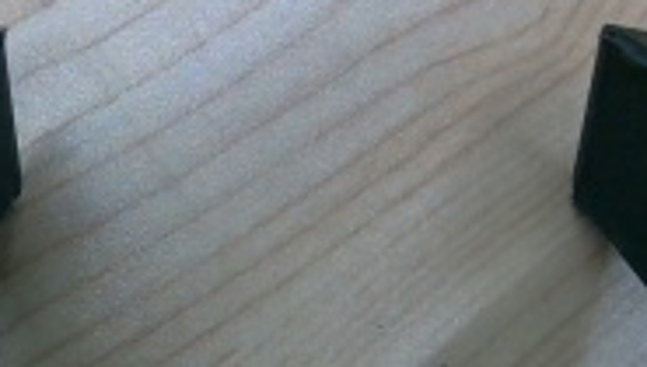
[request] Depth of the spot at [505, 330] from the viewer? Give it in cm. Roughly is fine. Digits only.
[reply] 10
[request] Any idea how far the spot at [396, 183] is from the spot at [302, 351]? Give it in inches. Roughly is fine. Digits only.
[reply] 1
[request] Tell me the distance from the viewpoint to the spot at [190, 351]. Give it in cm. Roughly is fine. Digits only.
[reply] 9
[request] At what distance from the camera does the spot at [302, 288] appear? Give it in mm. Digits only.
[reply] 98
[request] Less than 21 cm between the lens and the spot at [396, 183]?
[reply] Yep.
